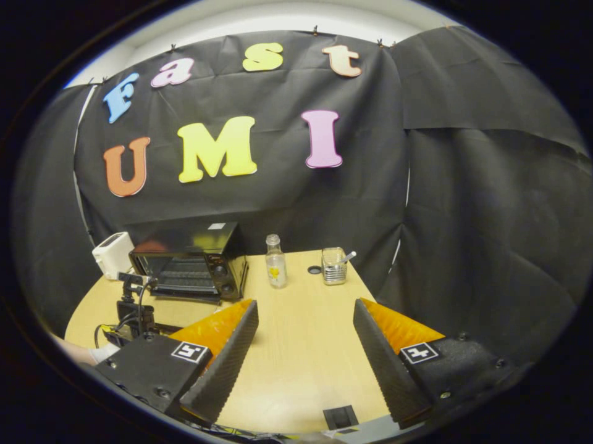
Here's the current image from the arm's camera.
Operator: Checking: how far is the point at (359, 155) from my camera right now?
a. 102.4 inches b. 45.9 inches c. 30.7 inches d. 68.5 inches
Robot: c.
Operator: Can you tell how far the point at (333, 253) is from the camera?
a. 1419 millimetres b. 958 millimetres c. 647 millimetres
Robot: c.
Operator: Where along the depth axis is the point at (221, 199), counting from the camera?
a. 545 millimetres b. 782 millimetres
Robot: b.
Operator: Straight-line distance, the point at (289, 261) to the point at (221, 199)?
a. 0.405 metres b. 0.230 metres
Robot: a.
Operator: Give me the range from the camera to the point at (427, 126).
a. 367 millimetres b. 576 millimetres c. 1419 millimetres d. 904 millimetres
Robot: b.
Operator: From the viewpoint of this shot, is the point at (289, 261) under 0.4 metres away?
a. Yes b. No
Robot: b.
